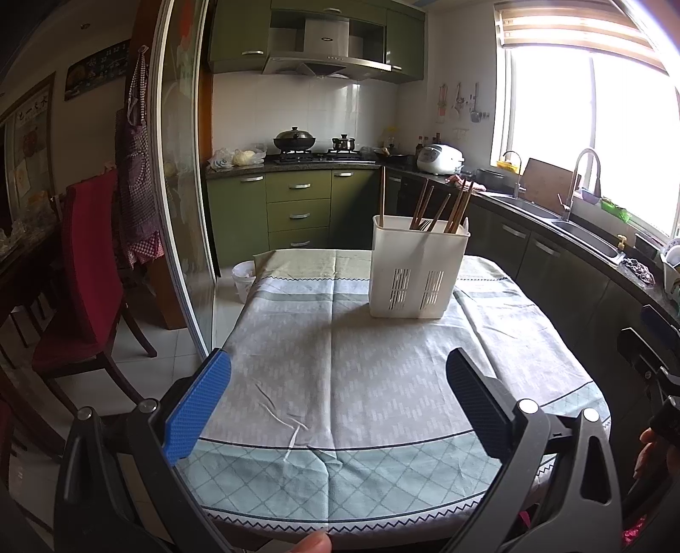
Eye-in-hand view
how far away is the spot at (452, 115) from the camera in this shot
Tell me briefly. Its depth is about 1.65 metres.
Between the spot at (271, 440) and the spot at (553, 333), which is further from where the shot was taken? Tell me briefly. The spot at (553, 333), I'd say.
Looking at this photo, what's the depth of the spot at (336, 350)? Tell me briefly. Looks like 0.37 metres.
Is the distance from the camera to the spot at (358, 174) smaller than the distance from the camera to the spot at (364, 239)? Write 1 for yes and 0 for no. 1
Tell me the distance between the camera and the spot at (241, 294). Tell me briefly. Depth: 1.60 metres.
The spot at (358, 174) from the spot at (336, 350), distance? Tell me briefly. The distance is about 1.71 metres.
